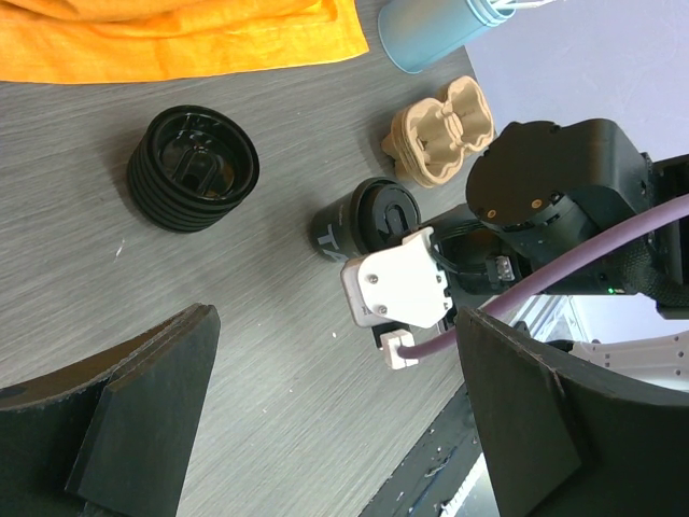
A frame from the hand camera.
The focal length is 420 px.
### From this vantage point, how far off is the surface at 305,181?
48.9 centimeters

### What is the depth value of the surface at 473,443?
61.5 centimeters

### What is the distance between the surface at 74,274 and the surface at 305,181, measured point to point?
25.1 centimeters

